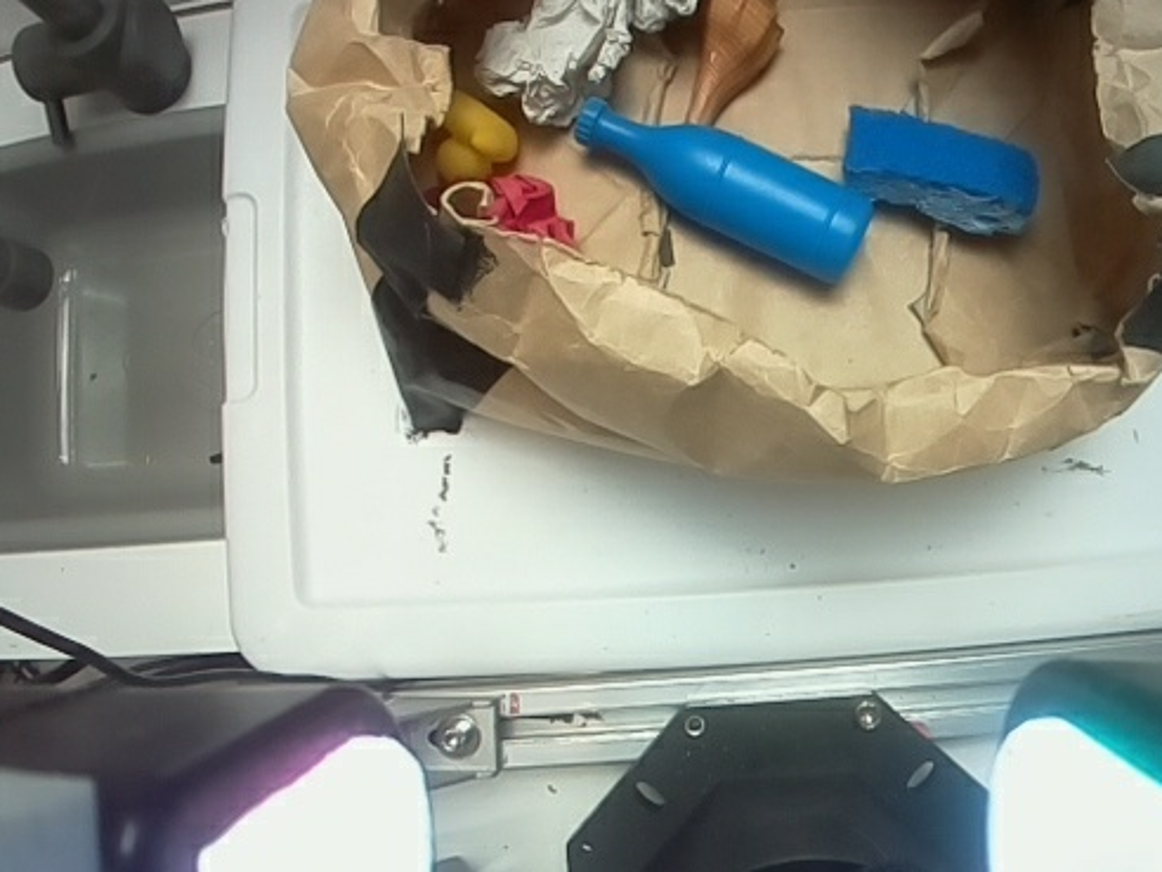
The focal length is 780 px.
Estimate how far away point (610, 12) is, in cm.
28.5
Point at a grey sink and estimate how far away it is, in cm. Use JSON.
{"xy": [83, 353], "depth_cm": 33.1}
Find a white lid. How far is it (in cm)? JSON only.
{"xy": [790, 554], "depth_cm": 29.5}
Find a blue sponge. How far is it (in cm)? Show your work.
Location: (941, 164)
Endpoints: (846, 145), (1039, 202)
Size in the image = sqrt((1039 - 846)**2 + (202 - 145)**2) = 201 px
True size ~ 7.2 cm
Distance from the camera = focal length * true size / size in the image = 780 * 7.2 / 201 = 27.9 cm
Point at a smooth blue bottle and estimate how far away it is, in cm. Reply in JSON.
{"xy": [723, 187], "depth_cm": 28.6}
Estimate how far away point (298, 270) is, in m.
0.308
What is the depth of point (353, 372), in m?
0.305
